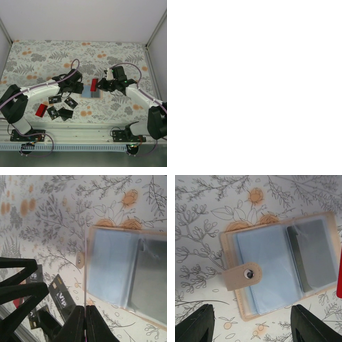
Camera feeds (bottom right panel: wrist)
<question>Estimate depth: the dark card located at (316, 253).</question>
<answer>It's 198 mm away.</answer>
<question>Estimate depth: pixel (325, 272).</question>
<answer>It's 202 mm away.</answer>
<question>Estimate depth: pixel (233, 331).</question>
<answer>It's 169 mm away.</answer>
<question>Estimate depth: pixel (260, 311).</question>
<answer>It's 171 mm away.</answer>
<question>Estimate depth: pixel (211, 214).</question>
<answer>It's 169 mm away.</answer>
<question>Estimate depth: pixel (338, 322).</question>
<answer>It's 216 mm away.</answer>
